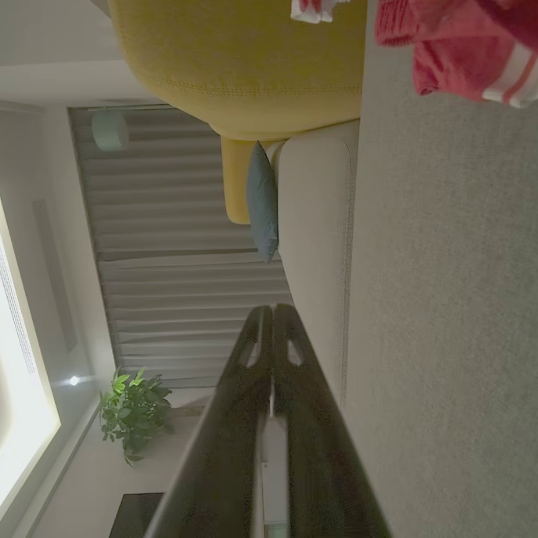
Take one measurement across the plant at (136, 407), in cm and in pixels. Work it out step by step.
Real size ≈ 69.8 cm
Opposite edges: (103, 438), (161, 386)
Apparent size = √((161 − 103)² + (438 − 386)²) = 78 px
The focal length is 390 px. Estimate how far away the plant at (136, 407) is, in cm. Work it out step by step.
Distance = focal length × real size / apparent size = 390 × 69.8 / 78 = 349.0 cm
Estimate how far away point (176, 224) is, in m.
3.892
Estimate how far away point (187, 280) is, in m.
4.087
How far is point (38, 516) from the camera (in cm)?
294.2
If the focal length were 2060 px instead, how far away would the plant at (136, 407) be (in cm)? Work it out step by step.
Distance = focal length × real size / apparent size = 2060 × 69.8 / 78 = 1843.4 cm
